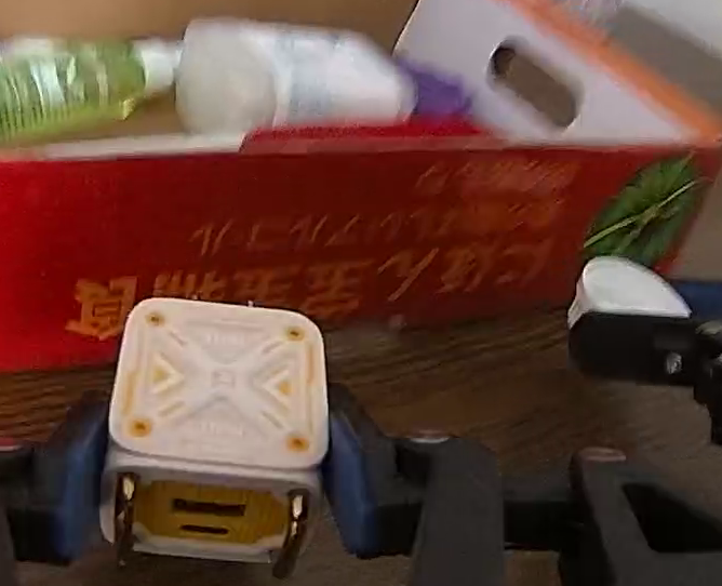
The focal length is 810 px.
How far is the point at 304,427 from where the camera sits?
124mm

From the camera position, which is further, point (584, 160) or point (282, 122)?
point (282, 122)

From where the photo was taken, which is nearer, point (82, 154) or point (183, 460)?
point (183, 460)

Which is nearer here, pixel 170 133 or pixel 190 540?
pixel 190 540

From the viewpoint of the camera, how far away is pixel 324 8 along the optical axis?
416 mm

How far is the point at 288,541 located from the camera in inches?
5.20

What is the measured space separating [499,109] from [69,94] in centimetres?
20.5

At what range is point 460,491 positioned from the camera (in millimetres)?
94

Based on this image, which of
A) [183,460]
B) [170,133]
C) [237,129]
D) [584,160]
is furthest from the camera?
[170,133]

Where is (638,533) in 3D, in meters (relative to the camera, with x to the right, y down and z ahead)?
(0.031, 0.027, 0.083)

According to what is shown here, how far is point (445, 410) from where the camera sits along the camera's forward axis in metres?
0.236

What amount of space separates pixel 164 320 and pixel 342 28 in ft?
1.086

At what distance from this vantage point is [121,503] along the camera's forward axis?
0.121m

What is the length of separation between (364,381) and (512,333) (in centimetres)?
6.3

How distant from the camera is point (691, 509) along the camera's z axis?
0.090 metres

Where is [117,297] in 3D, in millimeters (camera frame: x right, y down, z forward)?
(-61, 2, 198)

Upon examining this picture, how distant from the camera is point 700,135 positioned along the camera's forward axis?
0.281 meters

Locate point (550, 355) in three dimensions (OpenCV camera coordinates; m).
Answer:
(0.064, 0.021, 0.268)

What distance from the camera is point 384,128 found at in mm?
299

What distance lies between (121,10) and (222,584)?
294mm

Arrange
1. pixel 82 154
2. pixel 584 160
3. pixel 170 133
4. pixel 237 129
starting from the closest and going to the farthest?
pixel 82 154 < pixel 584 160 < pixel 237 129 < pixel 170 133

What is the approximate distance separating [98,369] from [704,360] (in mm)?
158

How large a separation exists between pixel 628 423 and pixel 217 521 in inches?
6.37
